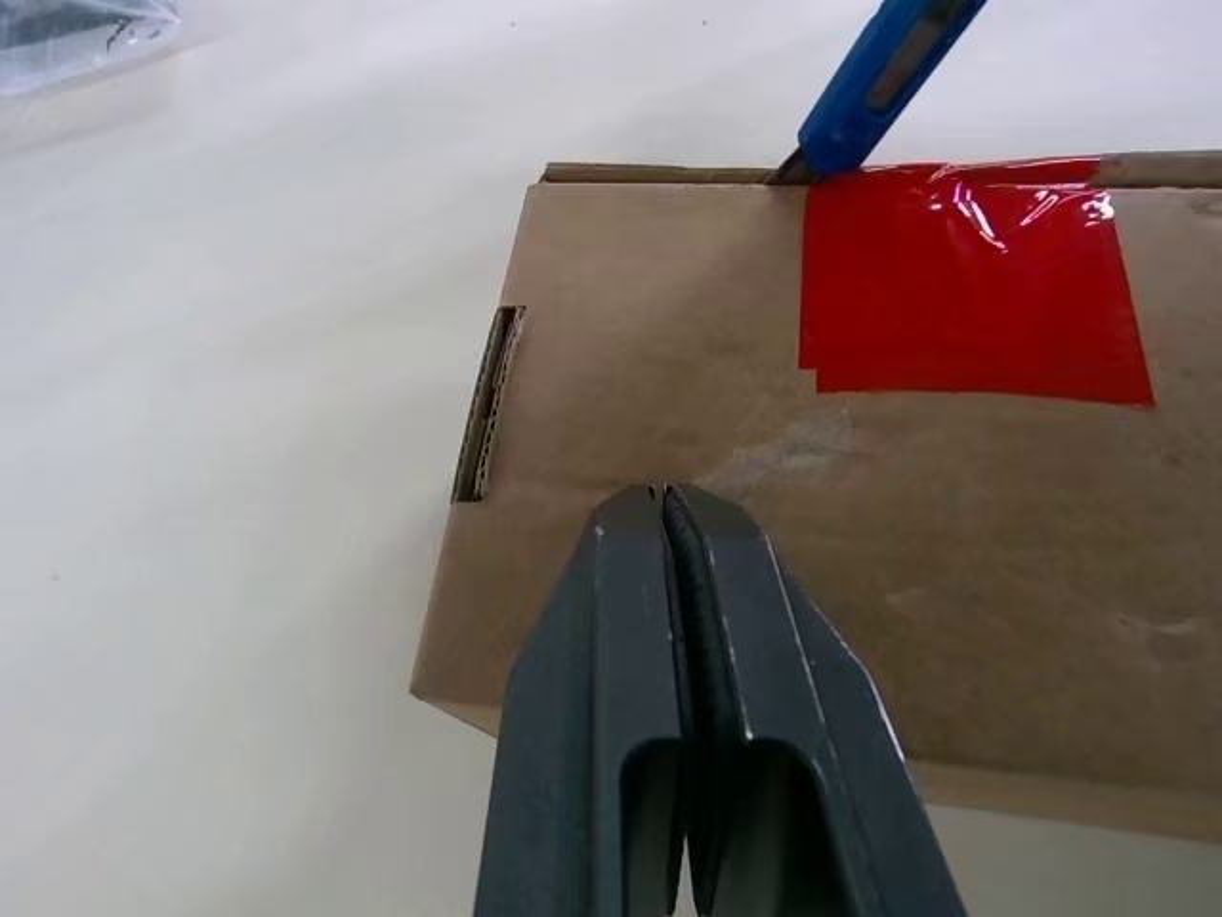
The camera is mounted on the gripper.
How wide does the hand have to open to take the tape (millimetres)? Answer: 48
